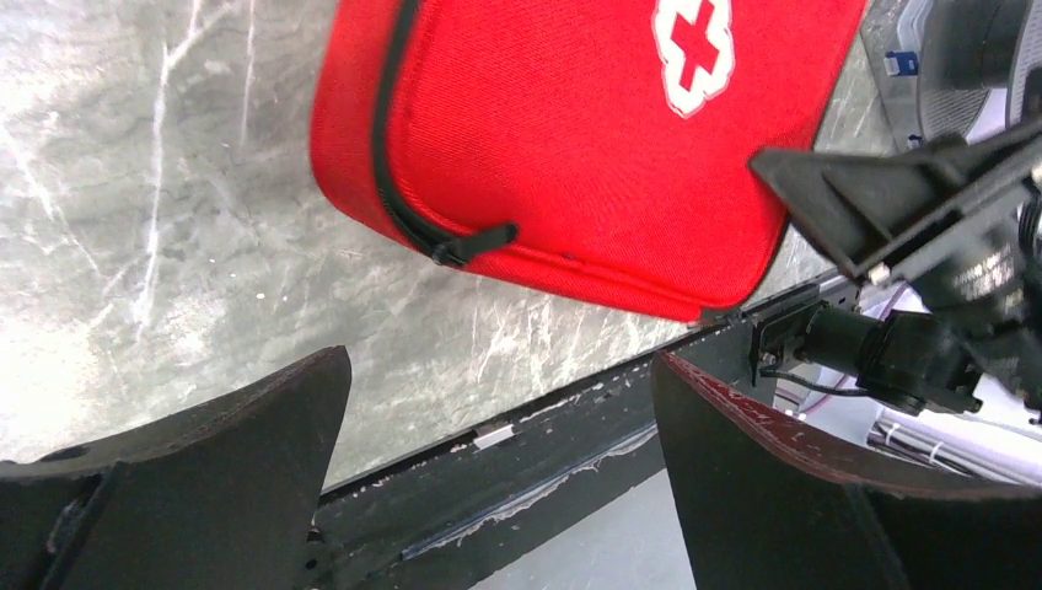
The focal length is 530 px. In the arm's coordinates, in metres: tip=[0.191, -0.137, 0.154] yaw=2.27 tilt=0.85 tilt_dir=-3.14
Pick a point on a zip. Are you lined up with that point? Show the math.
Zip: at (450, 248)
Going straight down, the gripper lands at: (336, 266)
Gap right in the picture ≈ 0.009 m
Gap up in the picture ≈ 0.024 m
Picture right, in the arm's axes = (cos(yaw), sin(yaw)) = (cos(2.27), sin(2.27)) = (-0.644, 0.765)
Picture up, in the arm's axes = (-sin(yaw), cos(yaw)) = (-0.765, -0.644)
Move = gap right * picture right + gap up * picture up = 0.009 * (-0.644, 0.765) + 0.024 * (-0.765, -0.644) = (-0.024, -0.009) m
Goal = tip + move = (0.191, -0.137) + (-0.024, -0.009) = (0.167, -0.146) m
Distance to move = sqrt((-0.024)^2 + (-0.009)^2) = 0.026 m
Lined up (within 0.02 m)? 0.026 >= 0.02, so no
